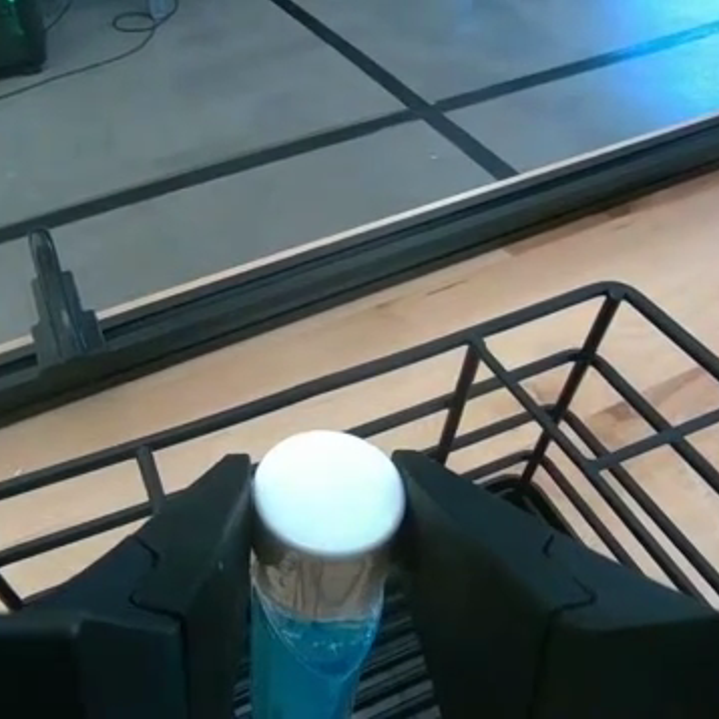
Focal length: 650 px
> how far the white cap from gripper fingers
0.6 in.
